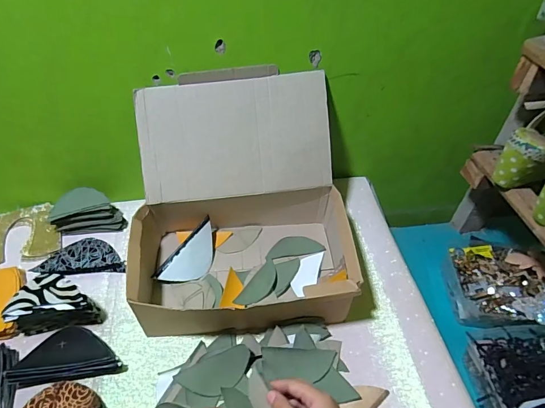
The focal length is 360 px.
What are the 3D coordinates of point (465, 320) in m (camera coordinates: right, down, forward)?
(0.350, 0.214, 0.701)

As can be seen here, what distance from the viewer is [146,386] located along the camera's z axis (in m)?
0.504

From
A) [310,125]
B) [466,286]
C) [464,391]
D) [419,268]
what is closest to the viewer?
[464,391]

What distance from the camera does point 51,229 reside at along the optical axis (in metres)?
0.672

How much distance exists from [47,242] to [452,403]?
0.702 metres

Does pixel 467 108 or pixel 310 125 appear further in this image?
pixel 467 108

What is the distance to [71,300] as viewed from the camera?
0.505 metres

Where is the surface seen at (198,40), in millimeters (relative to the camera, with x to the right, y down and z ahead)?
(-112, -246, 537)

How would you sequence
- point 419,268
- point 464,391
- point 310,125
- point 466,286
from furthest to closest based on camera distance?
point 419,268 → point 466,286 → point 310,125 → point 464,391

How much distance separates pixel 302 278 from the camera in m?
0.612

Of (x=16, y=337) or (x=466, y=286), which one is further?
(x=466, y=286)

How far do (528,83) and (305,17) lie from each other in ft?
1.101

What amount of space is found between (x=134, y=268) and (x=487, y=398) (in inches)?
22.42

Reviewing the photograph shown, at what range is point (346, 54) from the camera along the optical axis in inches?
23.16

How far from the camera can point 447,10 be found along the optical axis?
0.554 m

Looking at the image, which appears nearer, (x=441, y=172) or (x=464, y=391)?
(x=464, y=391)

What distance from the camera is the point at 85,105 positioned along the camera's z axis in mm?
586

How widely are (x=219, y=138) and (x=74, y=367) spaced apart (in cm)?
40.4

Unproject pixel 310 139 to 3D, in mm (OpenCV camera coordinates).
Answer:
(61, -107, 609)

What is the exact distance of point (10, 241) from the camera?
0.660 m

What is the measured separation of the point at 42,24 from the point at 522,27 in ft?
2.340

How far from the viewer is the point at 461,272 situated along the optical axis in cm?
71.8

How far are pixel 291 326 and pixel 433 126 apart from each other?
48.7cm
